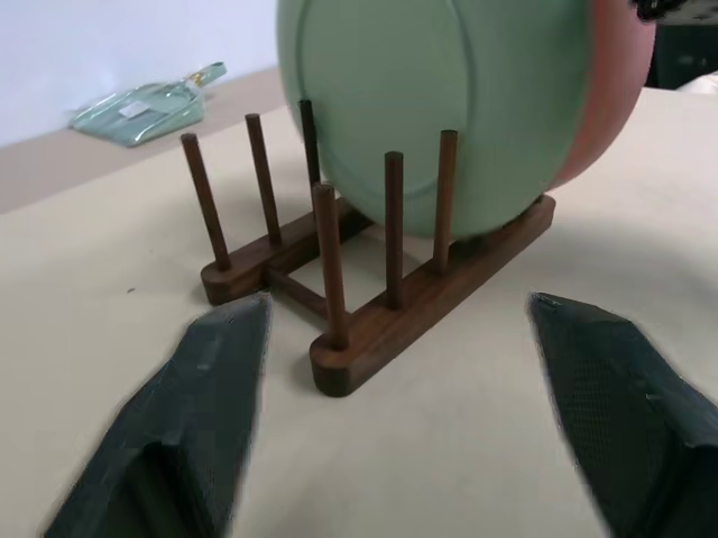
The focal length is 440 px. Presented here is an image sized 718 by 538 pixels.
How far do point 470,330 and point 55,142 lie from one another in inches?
20.41

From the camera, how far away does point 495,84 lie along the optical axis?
0.603 ft

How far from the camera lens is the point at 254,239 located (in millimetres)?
307

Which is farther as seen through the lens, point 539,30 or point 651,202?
point 651,202

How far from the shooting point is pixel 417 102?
0.212 meters

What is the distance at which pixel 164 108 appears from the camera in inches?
20.70

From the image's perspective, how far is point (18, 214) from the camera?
1.162ft

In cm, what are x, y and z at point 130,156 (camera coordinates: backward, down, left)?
(-45.6, -12.0, 23.6)

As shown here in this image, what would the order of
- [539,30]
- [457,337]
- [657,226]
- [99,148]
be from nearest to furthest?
1. [539,30]
2. [457,337]
3. [657,226]
4. [99,148]

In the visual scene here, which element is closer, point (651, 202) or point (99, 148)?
point (651, 202)

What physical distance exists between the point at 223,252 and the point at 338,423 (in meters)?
0.116

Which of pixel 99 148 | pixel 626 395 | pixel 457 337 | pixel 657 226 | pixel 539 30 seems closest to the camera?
pixel 626 395

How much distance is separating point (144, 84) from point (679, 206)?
63.2 cm

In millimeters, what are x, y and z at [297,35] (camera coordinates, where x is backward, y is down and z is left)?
(-242, -131, 34)

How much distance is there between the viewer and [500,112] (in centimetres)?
18.9

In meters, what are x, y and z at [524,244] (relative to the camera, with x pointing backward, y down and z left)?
(-0.281, -0.017, -0.105)

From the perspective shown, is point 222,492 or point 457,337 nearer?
point 222,492

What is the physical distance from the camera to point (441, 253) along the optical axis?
0.751 feet

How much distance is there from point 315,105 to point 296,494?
203 millimetres

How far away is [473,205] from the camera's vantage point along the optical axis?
8.80 inches

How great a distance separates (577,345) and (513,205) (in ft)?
0.492

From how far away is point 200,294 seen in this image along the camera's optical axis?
0.260 metres
